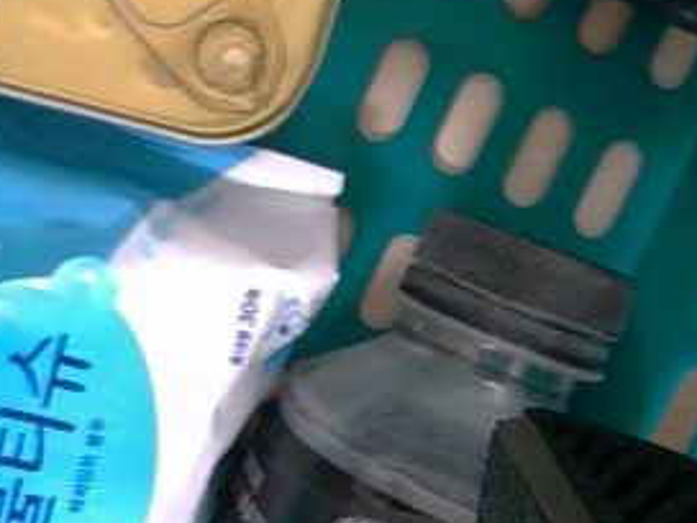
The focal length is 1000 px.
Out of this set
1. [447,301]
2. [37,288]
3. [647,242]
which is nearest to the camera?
[37,288]

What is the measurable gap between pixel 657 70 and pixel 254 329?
0.112m

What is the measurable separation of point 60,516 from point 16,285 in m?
0.041

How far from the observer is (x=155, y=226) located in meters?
0.173

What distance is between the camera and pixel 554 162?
233 mm

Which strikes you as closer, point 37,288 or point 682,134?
point 37,288

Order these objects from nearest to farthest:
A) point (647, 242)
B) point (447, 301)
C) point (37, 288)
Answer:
point (37, 288) → point (447, 301) → point (647, 242)

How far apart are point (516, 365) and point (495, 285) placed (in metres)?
0.015

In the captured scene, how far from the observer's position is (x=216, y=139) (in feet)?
0.548

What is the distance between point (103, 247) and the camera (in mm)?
169

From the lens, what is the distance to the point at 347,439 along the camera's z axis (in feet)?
0.571

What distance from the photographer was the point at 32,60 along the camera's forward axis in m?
0.161

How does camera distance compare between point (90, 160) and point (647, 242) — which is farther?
point (647, 242)

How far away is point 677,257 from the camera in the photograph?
22.8 centimetres

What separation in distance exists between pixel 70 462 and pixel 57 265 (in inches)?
1.35

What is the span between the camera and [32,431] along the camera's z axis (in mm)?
164

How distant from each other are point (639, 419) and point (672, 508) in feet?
0.403

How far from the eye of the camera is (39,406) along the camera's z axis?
0.165 metres

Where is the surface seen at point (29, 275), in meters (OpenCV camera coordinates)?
(-0.054, 0.002, 0.165)

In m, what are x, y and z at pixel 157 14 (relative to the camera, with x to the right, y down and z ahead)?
(-0.031, -0.040, 0.164)

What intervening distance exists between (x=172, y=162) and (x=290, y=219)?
25 mm

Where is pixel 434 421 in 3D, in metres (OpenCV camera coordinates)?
(0.015, 0.028, 0.178)

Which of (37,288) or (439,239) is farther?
(439,239)
